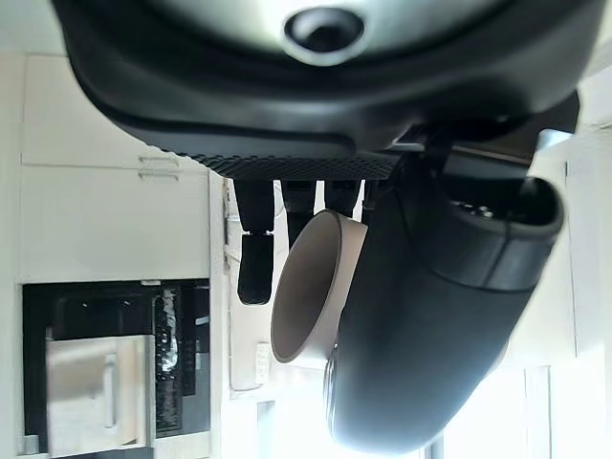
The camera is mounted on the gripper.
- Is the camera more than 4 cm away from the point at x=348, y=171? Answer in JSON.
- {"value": true}
